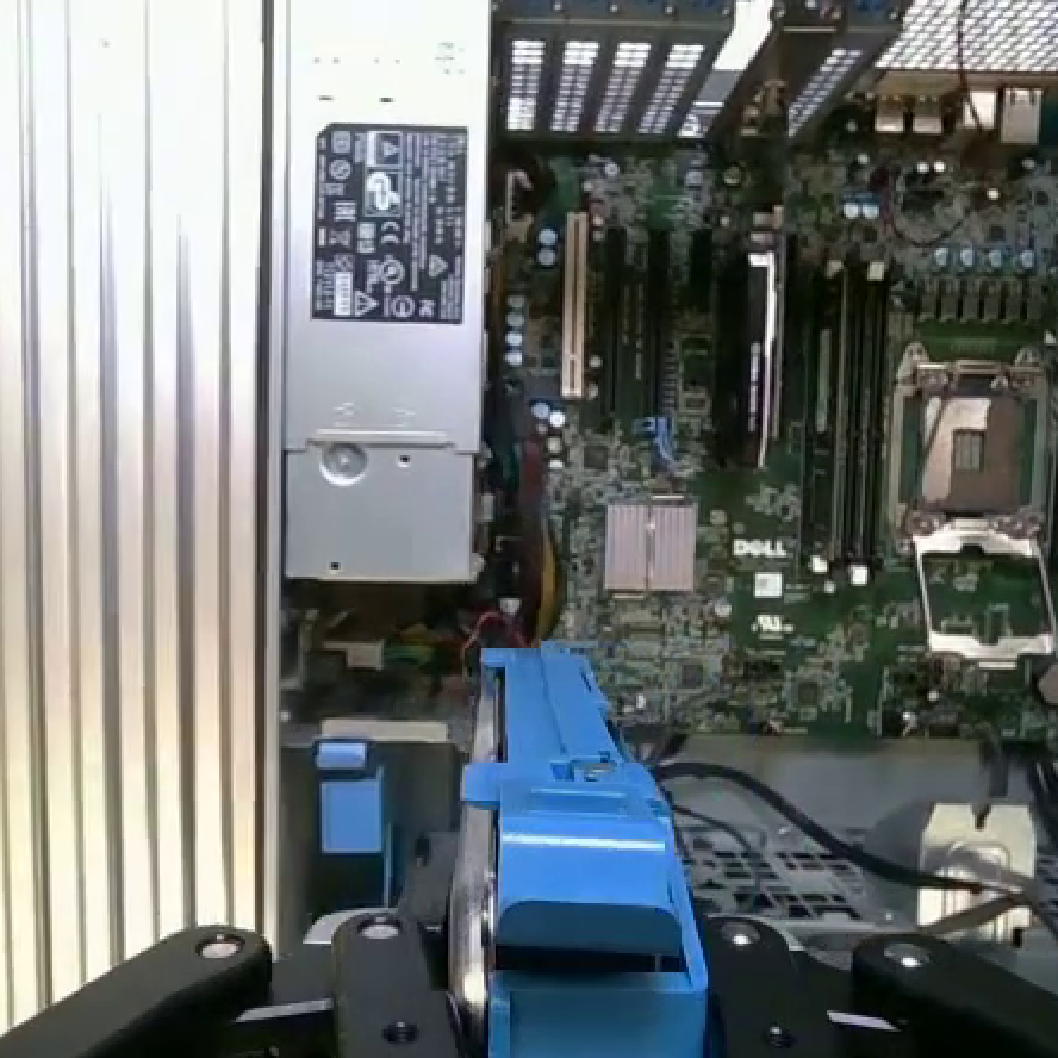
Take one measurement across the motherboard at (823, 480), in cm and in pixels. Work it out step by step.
True size ≈ 29.1 cm
Edges: (816, 732), (835, 134)
Size in pixels = √((835 - 816)² + (732 - 134)²) = 598 px
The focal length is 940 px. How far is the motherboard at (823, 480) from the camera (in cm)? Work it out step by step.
Depth = focal length × true size / size in pixels = 940 × 29.1 / 598 = 45.7 cm
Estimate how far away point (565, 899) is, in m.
0.091
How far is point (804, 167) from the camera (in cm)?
44.5
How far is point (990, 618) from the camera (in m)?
0.460
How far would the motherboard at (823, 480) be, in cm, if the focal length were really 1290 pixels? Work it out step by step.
Depth = focal length × true size / size in pixels = 1290 × 29.1 / 598 = 62.8 cm
